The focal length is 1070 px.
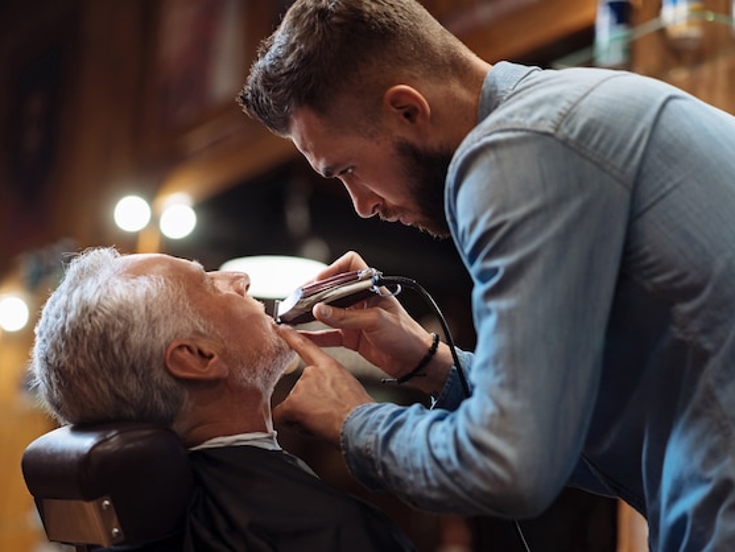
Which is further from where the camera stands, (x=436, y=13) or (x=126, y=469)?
(x=436, y=13)

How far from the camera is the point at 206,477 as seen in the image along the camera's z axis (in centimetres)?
175

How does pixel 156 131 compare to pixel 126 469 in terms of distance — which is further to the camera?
pixel 156 131

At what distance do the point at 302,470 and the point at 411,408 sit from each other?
1.70ft

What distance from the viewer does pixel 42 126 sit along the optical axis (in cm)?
693

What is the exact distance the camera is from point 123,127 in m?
6.27

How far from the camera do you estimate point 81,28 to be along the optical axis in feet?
22.2

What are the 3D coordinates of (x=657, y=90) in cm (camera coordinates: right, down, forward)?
(36, -23, 130)

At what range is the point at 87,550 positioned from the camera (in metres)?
1.73

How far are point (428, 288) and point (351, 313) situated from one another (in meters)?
4.89

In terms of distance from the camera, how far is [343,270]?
5.84 feet

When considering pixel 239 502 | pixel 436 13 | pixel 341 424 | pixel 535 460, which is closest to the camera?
pixel 535 460

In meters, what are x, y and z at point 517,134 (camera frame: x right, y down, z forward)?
(0.17, -0.16, 1.23)

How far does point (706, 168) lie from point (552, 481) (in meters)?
0.42

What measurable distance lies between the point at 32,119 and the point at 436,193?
605cm

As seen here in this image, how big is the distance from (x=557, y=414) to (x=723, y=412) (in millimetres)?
220

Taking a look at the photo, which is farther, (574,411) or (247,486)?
(247,486)

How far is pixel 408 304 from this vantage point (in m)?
6.36

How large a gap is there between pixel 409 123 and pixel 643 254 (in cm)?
40

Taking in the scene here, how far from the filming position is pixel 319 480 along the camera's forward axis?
179 centimetres

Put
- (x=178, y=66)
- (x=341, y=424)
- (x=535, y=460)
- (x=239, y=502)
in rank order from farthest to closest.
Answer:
1. (x=178, y=66)
2. (x=239, y=502)
3. (x=341, y=424)
4. (x=535, y=460)

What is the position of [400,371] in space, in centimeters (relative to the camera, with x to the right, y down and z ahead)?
(6, 16, 178)

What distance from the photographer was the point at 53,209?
263 inches
